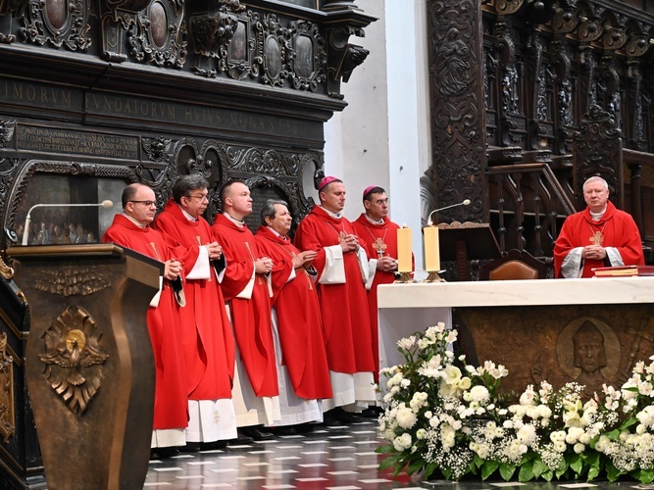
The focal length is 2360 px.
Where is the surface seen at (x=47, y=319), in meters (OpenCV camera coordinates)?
(-1.28, 0.34, 10.76)

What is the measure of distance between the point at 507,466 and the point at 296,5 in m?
10.4

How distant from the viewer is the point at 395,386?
571 inches

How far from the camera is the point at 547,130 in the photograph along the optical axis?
33496 millimetres

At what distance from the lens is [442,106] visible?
27671 mm

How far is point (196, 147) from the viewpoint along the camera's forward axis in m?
21.1

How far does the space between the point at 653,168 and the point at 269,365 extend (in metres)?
11.8

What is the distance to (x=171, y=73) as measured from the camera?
20.2 m

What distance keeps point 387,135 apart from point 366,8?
1448 millimetres

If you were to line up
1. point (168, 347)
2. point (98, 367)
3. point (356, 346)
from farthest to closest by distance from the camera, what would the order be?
point (356, 346), point (168, 347), point (98, 367)

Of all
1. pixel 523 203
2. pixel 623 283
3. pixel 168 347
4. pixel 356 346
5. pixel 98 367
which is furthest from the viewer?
pixel 523 203

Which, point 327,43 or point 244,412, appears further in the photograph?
point 327,43

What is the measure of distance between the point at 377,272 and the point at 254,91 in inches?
84.0

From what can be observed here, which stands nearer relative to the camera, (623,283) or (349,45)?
(623,283)

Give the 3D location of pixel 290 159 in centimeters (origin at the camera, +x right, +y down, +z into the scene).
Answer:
(-36, -85, 2340)

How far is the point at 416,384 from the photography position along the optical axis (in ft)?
47.8

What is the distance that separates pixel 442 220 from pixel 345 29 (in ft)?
13.6

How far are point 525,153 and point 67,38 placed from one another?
11.9 meters

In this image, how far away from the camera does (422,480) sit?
14.3 meters

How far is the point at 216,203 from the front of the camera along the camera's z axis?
2136 cm

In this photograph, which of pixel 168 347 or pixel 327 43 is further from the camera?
pixel 327 43

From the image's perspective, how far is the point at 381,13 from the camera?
87.4 feet

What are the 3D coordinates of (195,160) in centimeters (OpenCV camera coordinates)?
(-117, -76, 2108)
